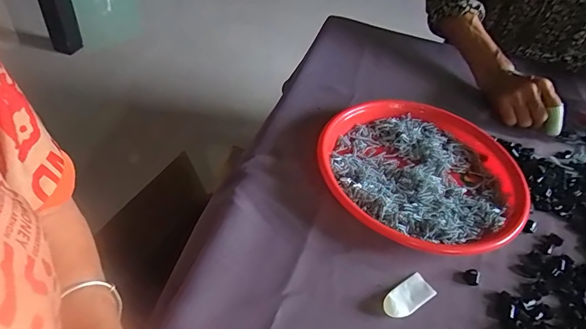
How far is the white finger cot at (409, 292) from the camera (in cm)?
36.5
